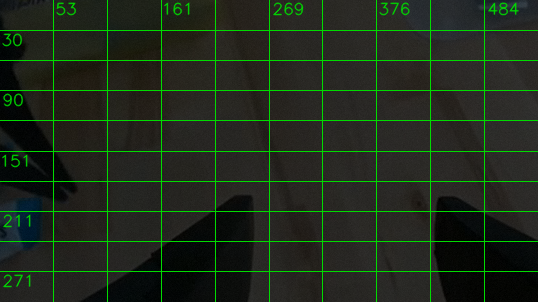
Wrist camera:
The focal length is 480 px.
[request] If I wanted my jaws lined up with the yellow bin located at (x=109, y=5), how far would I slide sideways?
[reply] left: 13.3 centimeters
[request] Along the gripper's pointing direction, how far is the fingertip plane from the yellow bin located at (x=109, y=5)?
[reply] around 20.3 centimeters
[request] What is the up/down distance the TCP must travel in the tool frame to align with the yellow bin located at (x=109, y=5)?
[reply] up: 3.3 centimeters
